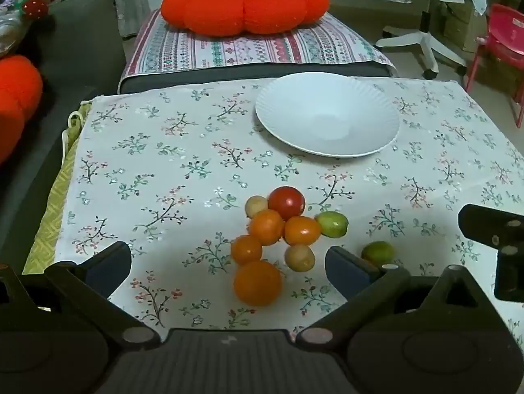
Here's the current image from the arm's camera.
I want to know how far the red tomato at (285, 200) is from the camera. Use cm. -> The depth is 31.3 cm.
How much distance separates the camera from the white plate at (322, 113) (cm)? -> I'd say 45.4 cm.
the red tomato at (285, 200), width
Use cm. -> roughly 3.8 cm
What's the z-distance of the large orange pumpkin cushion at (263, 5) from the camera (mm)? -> The large orange pumpkin cushion at (263, 5) sits about 483 mm away.
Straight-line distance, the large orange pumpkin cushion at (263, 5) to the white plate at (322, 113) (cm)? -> Looks like 22.8 cm.
